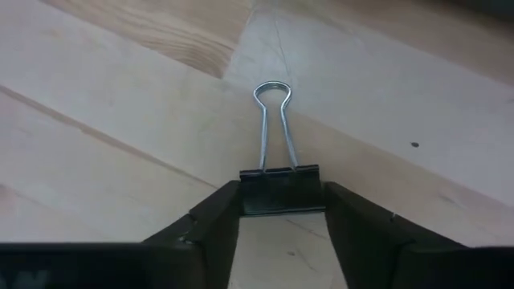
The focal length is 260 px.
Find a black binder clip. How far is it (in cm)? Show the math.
Position in the image: (279, 191)
Opposite edges: (273, 81), (282, 213)
Apparent size = √((282 - 273)² + (213 - 81)²) = 132 px
True size ≈ 5.5 cm
Depth = focal length × true size / apparent size = 260 × 5.5 / 132 = 10.8 cm
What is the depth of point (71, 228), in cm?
12.2
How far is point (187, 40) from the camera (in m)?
0.115
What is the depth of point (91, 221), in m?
0.121
